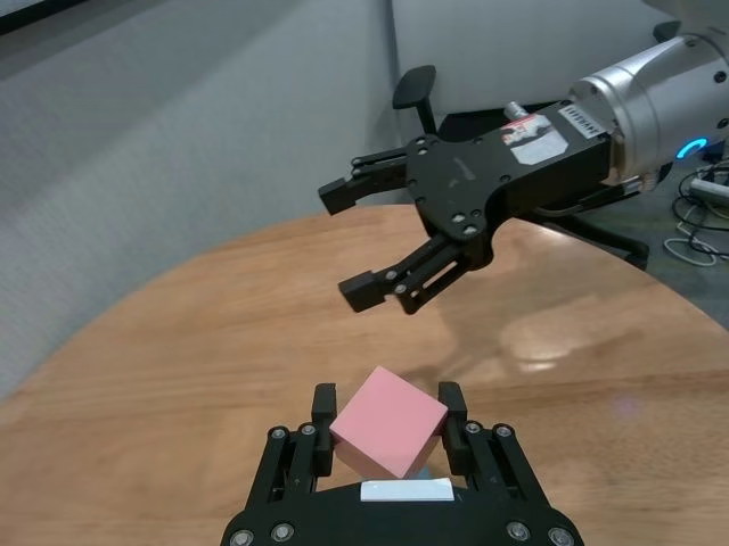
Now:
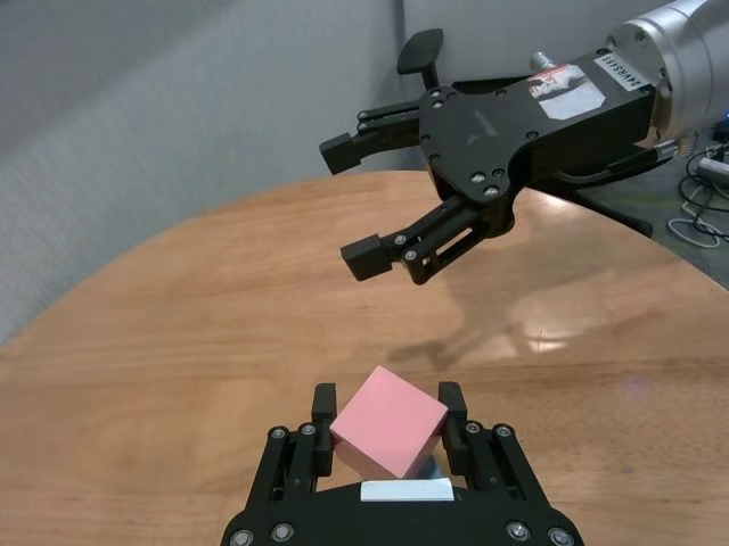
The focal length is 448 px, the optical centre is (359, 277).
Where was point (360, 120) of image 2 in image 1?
[354, 165]
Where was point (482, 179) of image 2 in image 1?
[462, 219]
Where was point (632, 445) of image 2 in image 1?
[616, 458]
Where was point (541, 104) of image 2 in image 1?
[513, 150]
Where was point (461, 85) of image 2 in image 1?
[455, 117]
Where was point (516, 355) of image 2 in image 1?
[506, 377]
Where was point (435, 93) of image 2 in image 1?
[420, 141]
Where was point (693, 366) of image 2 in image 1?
[670, 383]
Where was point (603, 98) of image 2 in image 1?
[566, 145]
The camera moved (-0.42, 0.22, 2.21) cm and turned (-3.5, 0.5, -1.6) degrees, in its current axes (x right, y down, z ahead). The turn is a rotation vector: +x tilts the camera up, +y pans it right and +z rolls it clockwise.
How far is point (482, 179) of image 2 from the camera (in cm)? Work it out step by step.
Same point in image 1: (462, 219)
Lens distortion: small
With the camera's turn undone = (462, 219) rotated by (3.5, -0.5, 1.6) degrees = (461, 194)
Disparity in x = 461 - 482 = -21 px
Pixels from centre = 461 - 359 = 102 px
Depth = (focal length · move right - pixels from centre · move ahead) / disparity = (448 · (-0.42) - 102 · 2.21) / (-21) = (-188.16 - 225.42) / (-21) = -413.58 / (-21) = 19.7 cm
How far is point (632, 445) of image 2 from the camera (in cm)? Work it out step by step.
Same point in image 1: (616, 458)
Lens distortion: small
With the camera's turn undone = (616, 458) rotated by (3.5, -0.5, 1.6) degrees = (600, 433)
Disparity in x = 600 - 632 = -32 px
Pixels from centre = 600 - 359 = 241 px
Depth = (focal length · move right - pixels from centre · move ahead) / disparity = (448 · (-0.42) - 241 · 2.21) / (-32) = (-188.16 - 532.61) / (-32) = -720.77 / (-32) = 22.5 cm
